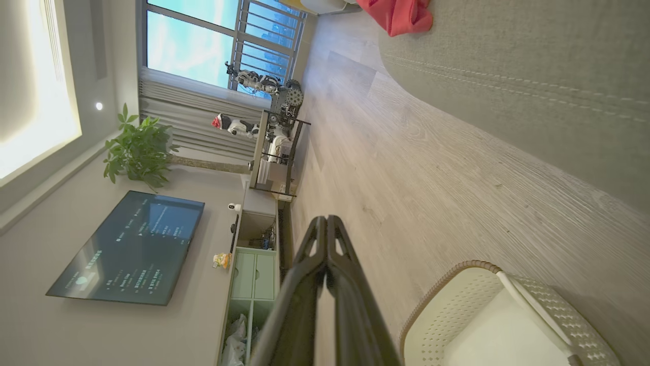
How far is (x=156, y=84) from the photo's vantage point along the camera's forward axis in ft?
11.434

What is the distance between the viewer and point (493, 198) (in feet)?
1.793

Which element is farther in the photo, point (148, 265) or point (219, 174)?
point (219, 174)

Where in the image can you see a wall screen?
(127,246)

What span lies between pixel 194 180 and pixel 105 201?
0.902 m

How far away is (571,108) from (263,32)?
4046 millimetres

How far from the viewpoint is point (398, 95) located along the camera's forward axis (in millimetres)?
1004

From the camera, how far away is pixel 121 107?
3500 mm

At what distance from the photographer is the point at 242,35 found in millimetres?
3479

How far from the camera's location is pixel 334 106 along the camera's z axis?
1.827 m

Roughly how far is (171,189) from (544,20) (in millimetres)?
3403

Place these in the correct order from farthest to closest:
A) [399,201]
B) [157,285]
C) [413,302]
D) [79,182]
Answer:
[79,182] > [157,285] > [399,201] > [413,302]

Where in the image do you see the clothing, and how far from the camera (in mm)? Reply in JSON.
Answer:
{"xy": [396, 15], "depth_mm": 319}

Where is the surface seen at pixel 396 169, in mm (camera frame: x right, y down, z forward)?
(262, -52, 927)

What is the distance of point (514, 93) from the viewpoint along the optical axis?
223 mm

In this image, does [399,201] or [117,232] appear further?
[117,232]

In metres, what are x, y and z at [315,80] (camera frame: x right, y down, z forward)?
(-0.098, -1.087, 2.674)

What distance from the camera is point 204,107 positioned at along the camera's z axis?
3659 mm

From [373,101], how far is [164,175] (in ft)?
9.806
